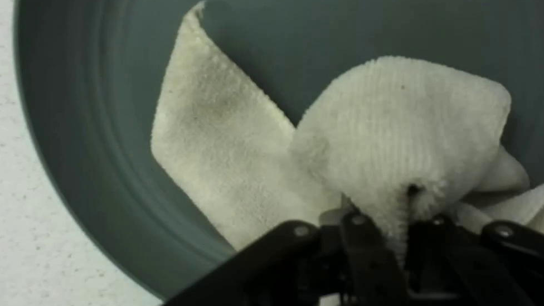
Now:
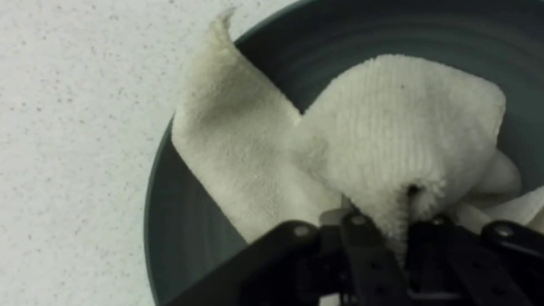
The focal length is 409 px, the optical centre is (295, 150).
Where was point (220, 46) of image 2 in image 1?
moved
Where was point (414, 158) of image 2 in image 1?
moved
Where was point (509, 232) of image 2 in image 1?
on the gripper
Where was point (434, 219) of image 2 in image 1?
on the gripper
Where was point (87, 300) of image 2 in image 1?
out of view
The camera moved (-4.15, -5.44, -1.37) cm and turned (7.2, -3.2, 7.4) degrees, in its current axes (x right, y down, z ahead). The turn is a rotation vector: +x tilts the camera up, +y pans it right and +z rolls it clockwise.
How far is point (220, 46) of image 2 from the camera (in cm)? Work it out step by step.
Same point in image 1: it moved, so can't triangulate
Estimated depth ≈ 18.4 cm
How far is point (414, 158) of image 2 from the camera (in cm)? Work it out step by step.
Same point in image 1: it moved, so can't triangulate
Estimated depth ≈ 13.6 cm
